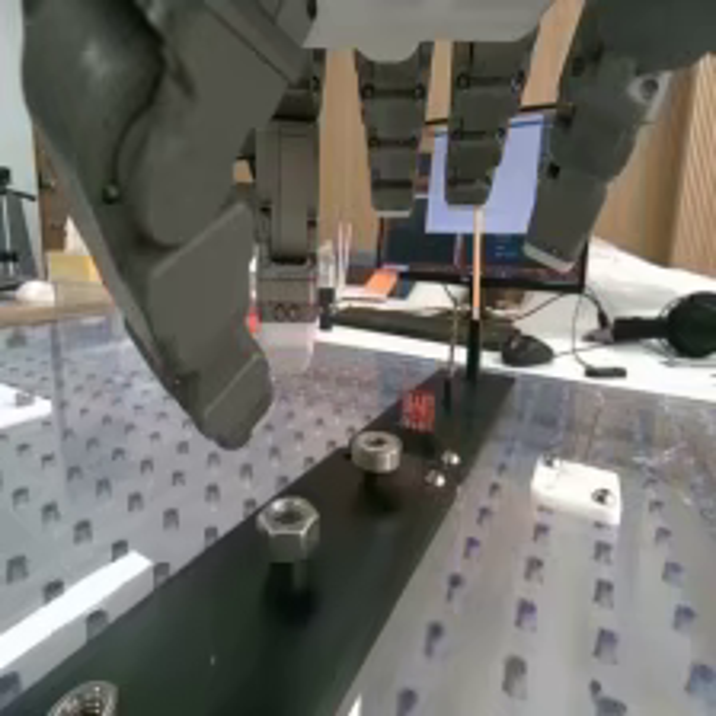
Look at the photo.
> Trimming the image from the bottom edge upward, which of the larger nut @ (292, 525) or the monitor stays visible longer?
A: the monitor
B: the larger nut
A
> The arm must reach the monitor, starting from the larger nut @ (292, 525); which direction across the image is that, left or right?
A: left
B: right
B
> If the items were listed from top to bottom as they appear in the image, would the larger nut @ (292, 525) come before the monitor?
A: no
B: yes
A
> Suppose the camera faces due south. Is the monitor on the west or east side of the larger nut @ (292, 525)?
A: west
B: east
A
